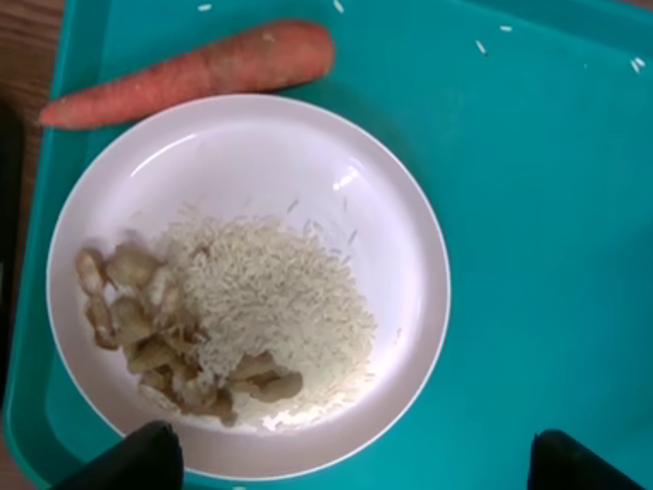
how much further does the gripper need to advance to be level with the carrot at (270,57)
Roughly is fine. Answer: 7 in
How far are the gripper fingertips from the white bowl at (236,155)? Roughly is fine. Answer: 7 in
Could you estimate how far the teal tray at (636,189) is from the fingertips of the gripper? Roughly is fine. Answer: 10 in
Is the carrot to your left, gripper-wise? Return a boolean. Answer: True
